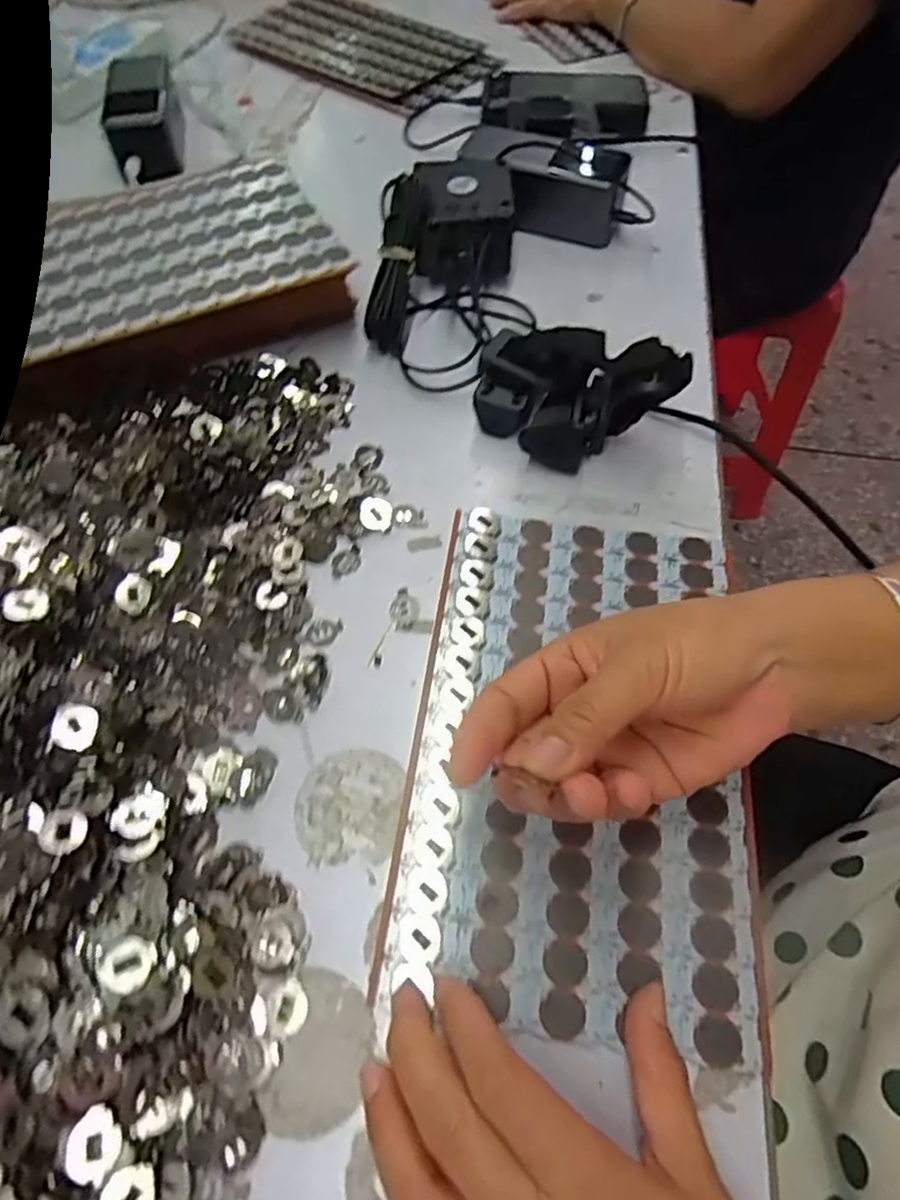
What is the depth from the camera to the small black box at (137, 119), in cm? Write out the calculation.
Edge pixels: (128, 57), (156, 181)
Real size across the line of sight ≈ 11.6 cm
Size in the image = √((156 − 128)² + (181 − 57)²) = 127 px
Focal length ≈ 670 px
Depth = focal length × real size / size in the image = 670 × 11.6 / 127 = 61.2 cm
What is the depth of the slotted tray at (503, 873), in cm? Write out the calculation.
Edge pixels: (563, 523), (563, 1043)
Real size across the line of sight ≈ 25.3 cm
Size in the image = 1043 − 523 = 520 px
Depth = focal length × real size / size in the image = 670 × 25.3 / 520 = 32.6 cm
